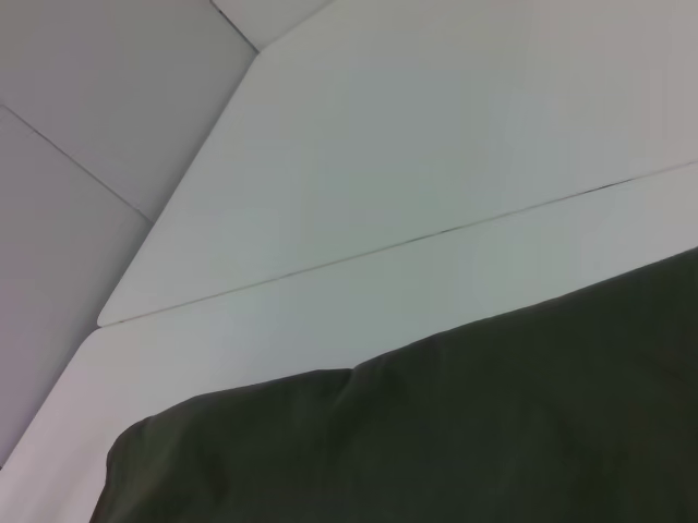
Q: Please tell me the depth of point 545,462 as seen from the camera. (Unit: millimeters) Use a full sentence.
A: Point 545,462 lies at roughly 300 millimeters from the camera.
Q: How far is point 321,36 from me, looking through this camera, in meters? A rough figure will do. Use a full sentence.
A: From the viewpoint of this photo, point 321,36 is 1.01 meters away.
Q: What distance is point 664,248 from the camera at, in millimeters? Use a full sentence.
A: In camera coordinates, point 664,248 has a depth of 334 millimeters.
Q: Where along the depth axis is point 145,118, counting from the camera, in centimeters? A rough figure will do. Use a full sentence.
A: The distance between the lens and point 145,118 is 103 centimeters.
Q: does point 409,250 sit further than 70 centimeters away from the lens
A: no
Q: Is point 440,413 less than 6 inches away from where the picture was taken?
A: no
